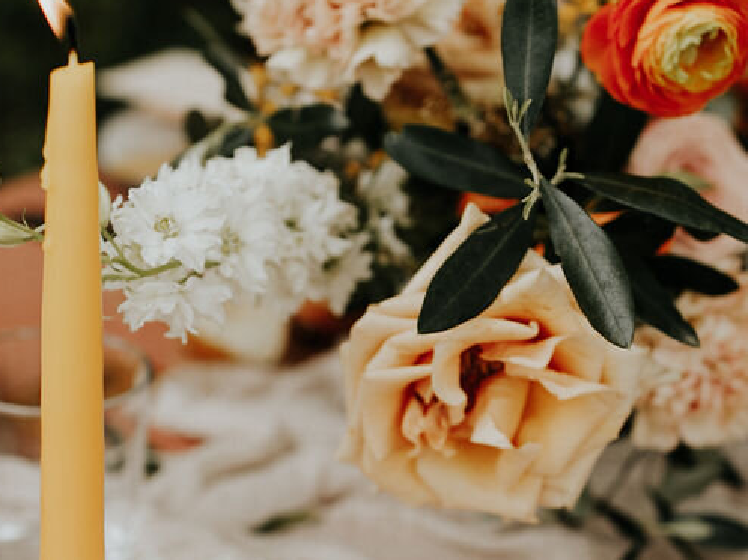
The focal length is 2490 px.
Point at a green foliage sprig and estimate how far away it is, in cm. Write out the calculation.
Location: (562, 202)
Edges: (501, 26), (687, 340)
Size in pixels = √((687 − 501)² + (340 − 26)²) = 365 px
Real size ≈ 12.1 cm
Depth = focal length × real size / size in pixels = 2490 × 12.1 / 365 = 82.5 cm
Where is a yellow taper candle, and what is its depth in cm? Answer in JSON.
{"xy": [72, 423], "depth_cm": 70.9}
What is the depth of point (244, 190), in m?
0.80
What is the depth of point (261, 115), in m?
0.97
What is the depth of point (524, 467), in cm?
82.6
